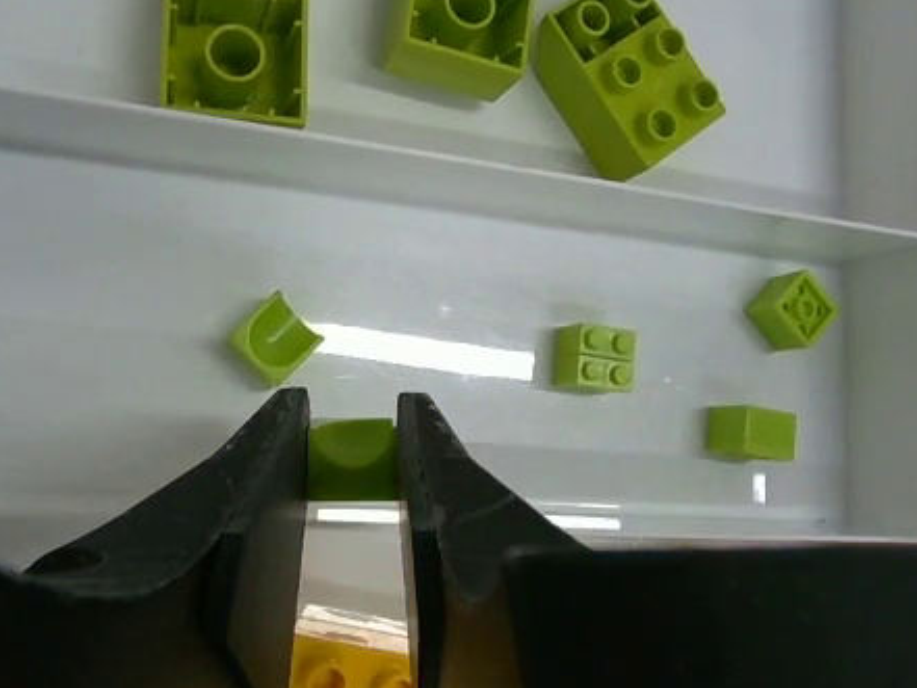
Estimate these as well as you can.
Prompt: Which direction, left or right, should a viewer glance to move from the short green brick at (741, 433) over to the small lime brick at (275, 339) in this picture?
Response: left

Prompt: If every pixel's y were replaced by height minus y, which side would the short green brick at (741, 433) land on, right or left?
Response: right

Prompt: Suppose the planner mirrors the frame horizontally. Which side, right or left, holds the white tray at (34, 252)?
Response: right

